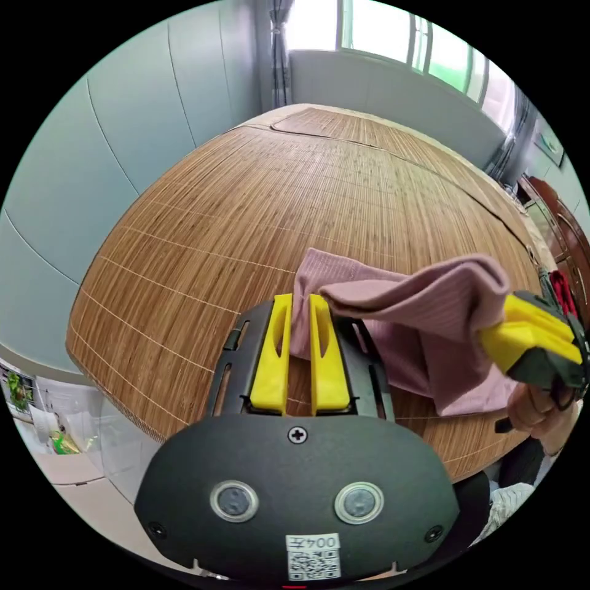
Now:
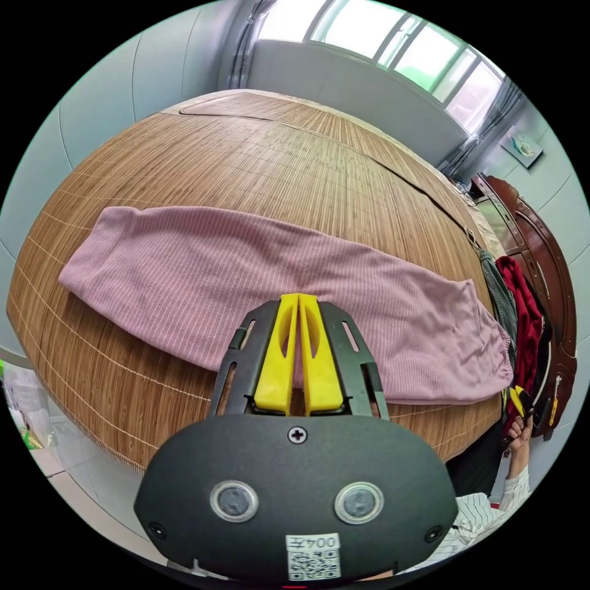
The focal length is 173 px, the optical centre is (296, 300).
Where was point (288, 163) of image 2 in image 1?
[431, 210]
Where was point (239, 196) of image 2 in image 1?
[426, 251]
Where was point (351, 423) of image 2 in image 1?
on the gripper
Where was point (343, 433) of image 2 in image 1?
on the gripper
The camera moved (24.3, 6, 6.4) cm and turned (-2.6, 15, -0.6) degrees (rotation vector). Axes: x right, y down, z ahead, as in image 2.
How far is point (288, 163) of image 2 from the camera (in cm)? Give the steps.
In image 1: (431, 210)
Lens distortion: too large to triangulate
Depth ~ 29.1 cm
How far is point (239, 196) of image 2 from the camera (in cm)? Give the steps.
In image 1: (426, 251)
Lens distortion: too large to triangulate
Depth ~ 22.6 cm
